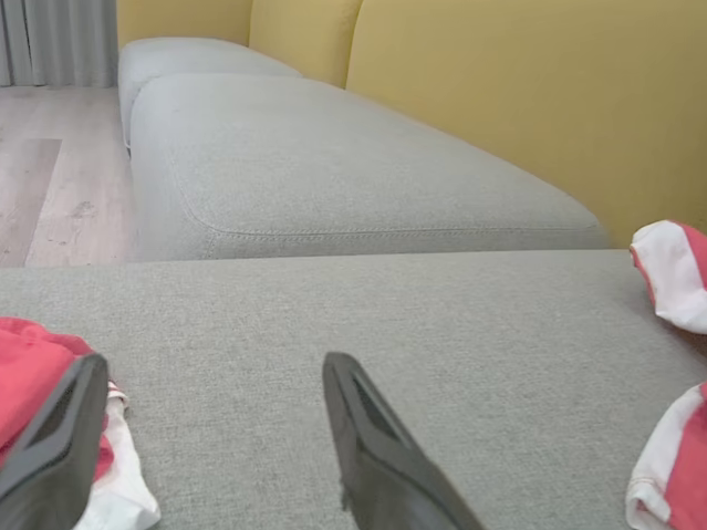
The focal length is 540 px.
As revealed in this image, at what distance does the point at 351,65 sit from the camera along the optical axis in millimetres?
1629

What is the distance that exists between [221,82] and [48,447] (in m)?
1.333

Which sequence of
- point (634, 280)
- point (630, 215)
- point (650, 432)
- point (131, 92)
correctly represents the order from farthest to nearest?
point (131, 92), point (630, 215), point (634, 280), point (650, 432)

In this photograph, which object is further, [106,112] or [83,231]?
[106,112]

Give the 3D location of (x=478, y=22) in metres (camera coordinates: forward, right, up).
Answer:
(1.119, 0.217, 0.438)

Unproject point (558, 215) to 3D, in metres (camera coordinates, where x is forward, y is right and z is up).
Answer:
(0.754, 0.244, 0.058)

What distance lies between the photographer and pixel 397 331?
33.5 cm

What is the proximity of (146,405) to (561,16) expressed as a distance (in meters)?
0.916

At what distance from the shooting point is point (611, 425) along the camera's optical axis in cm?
28.4

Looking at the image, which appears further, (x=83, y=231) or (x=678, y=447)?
(x=83, y=231)

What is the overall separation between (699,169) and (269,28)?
193.5 cm

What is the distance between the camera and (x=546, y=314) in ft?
1.257

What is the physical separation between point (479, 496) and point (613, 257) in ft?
1.193

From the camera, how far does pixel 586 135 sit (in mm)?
878

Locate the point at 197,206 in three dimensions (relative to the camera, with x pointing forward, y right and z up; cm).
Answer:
(62.5, -18.1, 7.1)

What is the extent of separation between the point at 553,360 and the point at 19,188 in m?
1.639

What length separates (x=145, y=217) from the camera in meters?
0.810

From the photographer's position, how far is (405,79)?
53.37 inches

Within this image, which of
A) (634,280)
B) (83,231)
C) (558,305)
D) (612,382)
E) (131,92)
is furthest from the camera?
(131,92)

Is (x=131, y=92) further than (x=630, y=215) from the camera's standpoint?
Yes

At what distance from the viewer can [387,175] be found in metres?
0.726

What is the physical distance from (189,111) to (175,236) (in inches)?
17.86

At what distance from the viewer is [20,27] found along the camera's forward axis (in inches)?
116.80
